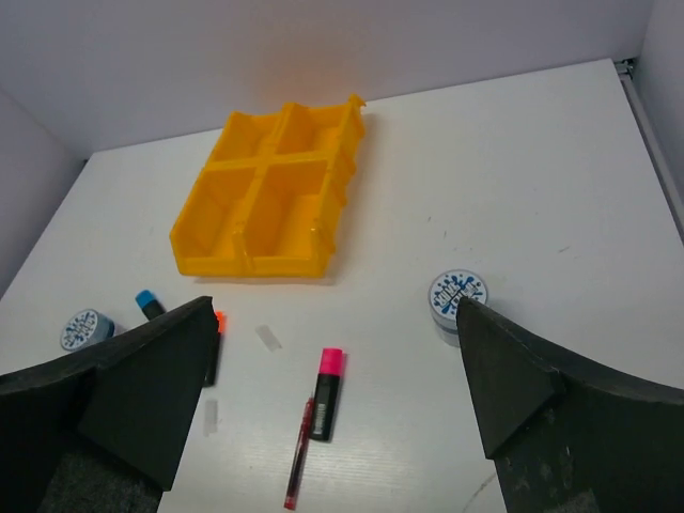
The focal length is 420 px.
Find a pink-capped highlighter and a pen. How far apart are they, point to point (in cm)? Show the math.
Pink-capped highlighter: pixel (331, 368), depth ≈ 50.0 cm
Pen: pixel (302, 440), depth ≈ 47.4 cm
Gap in the image plane ≈ 8.2 cm
Depth gap = 50.0 - 47.4 = 2.6 cm
Total distance = √(gap in the image plane² + depth gap²) = √(8.2² + 2.6²) = 8.6 cm
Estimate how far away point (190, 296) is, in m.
0.649
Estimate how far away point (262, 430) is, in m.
0.499
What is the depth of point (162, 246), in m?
0.734
